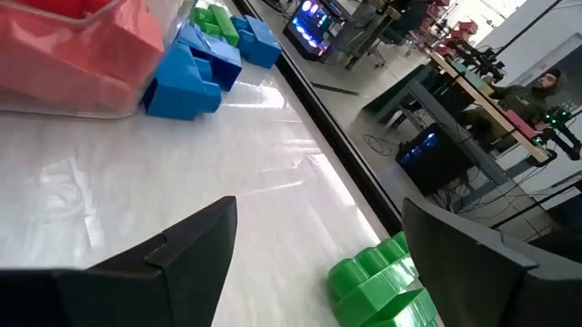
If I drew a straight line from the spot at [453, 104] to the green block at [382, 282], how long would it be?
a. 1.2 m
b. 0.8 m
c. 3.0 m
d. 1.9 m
c
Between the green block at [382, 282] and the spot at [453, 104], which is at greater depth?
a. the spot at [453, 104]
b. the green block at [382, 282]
a
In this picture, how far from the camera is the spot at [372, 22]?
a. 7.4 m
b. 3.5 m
b
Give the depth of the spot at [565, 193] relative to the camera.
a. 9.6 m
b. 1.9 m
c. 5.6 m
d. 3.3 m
d
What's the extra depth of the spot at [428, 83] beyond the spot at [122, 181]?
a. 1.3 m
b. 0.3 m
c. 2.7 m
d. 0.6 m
c
